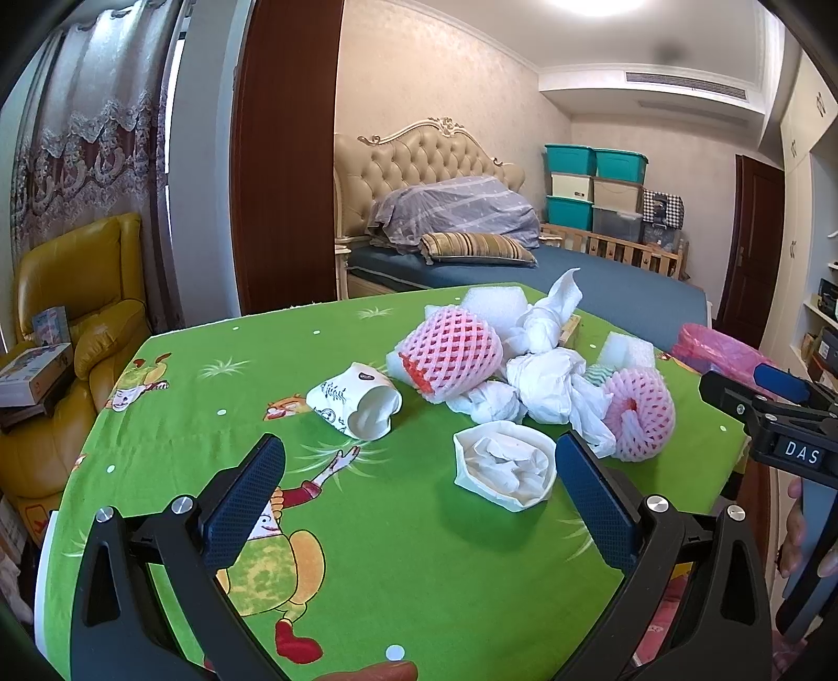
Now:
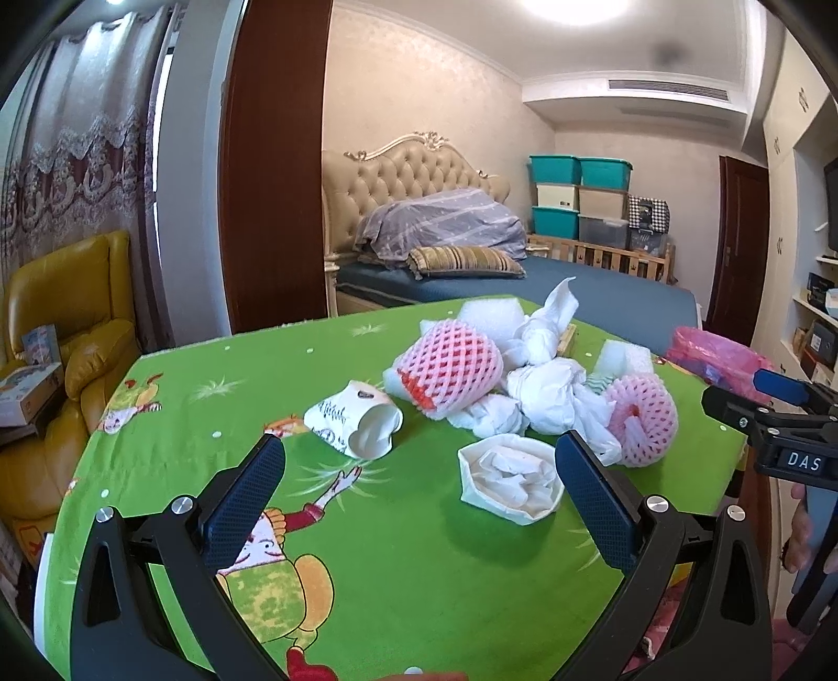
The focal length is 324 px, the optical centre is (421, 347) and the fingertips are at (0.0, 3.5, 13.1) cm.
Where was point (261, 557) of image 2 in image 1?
[257, 531]
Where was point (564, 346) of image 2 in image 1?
[566, 336]
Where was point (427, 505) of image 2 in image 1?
[421, 487]
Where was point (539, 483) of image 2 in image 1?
[531, 471]
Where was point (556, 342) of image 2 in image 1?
[558, 332]
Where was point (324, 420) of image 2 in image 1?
[326, 400]
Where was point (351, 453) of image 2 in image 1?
[350, 433]
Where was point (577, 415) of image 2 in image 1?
[574, 405]
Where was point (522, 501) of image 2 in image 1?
[514, 488]
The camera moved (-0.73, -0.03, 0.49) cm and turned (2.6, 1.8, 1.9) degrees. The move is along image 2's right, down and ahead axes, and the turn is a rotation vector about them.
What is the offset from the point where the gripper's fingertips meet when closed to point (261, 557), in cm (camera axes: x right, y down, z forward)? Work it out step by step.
Same point in image 1: (257, 531)
Lens distortion: too large to triangulate
Estimated depth ~ 15.4 cm
Right of the camera ~ -10.2 cm
Down from the camera ~ 13.3 cm
From the fingertips = (right, down, depth) - fingertips = (-10.2, 13.3, 15.4) - (0.0, 3.5, 13.1) = (-10.2, 9.8, 2.3) cm
Is that point where the fingertips would close? no
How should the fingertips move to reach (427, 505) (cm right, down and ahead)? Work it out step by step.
Same point in image 1: (421, 487)
Lens distortion: small
Without the rotation = (421, 487) rotated by (-2.6, -1.8, -1.9) degrees = (416, 505)
Shift in x = 416 - 427 = -11 px
Pixels from centre = 416 - 421 = -5 px
Depth = (focal length * move right - pixels from centre * move ahead) / shift = (324 * (-0.73) - (-5) * 0.49) / (-11) = (-236.52 - (-2.45)) / (-11) = -234.07 / (-11) = 21.3 cm
Right of the camera ~ 0.4 cm
Down from the camera ~ 11.4 cm
From the fingertips = (right, down, depth) - fingertips = (0.4, 11.4, 21.3) - (0.0, 3.5, 13.1) = (0.4, 7.9, 8.2) cm
Is that point where the fingertips would close? no
